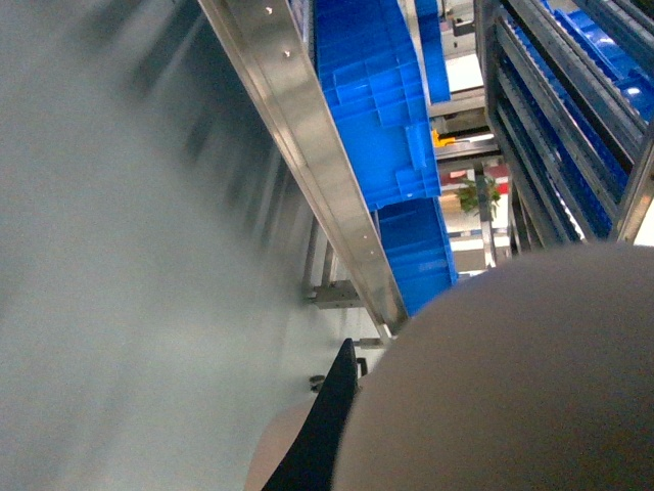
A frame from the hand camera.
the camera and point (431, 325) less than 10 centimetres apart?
Yes.

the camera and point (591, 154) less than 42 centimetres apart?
No.

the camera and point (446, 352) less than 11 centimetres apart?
Yes.

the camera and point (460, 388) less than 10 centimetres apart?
Yes.

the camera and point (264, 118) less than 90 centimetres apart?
Yes.

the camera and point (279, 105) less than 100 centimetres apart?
Yes.

